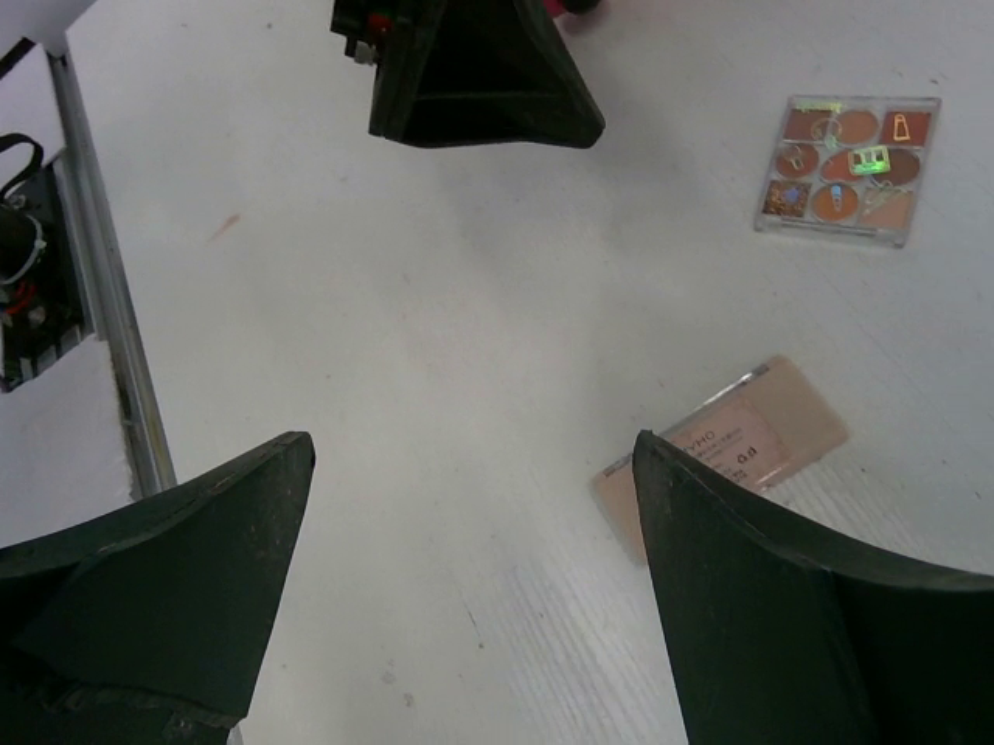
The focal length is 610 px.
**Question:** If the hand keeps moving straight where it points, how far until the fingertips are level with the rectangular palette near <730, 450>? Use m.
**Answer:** 0.065 metres

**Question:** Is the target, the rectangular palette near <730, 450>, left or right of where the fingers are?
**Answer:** right

